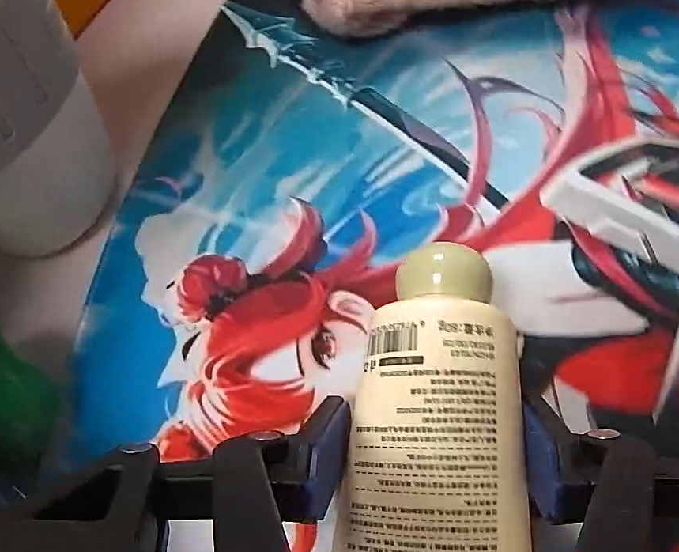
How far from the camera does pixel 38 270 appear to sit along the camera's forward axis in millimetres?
215

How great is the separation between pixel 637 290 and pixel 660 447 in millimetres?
52

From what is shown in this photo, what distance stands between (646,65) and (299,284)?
0.175m

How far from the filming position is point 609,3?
0.801 feet

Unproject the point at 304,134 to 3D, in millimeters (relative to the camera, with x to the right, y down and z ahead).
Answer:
(-14, -55, 226)

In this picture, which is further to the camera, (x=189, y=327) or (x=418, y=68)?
(x=418, y=68)

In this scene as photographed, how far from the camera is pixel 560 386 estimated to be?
16.1 centimetres

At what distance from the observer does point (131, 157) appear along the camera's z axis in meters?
0.236

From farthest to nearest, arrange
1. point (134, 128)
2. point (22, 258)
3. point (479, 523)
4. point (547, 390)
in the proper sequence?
point (134, 128), point (22, 258), point (547, 390), point (479, 523)

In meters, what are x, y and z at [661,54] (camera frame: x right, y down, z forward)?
(0.141, -0.101, 0.222)

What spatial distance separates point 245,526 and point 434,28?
232 millimetres

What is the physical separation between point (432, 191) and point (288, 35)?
11.7 centimetres

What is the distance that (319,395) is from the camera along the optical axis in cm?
17.2

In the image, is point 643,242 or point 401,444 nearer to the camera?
point 401,444

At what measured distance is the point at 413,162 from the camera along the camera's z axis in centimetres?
21.0

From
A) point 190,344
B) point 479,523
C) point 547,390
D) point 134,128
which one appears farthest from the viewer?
point 134,128

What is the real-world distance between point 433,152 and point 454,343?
0.104 metres

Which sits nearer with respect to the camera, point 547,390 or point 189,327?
point 547,390

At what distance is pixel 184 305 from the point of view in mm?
195

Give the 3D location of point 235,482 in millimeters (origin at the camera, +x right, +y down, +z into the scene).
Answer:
(-17, 32, 87)

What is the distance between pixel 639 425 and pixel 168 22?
11.31 inches

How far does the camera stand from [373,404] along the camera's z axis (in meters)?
0.126

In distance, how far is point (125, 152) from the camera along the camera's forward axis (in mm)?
239
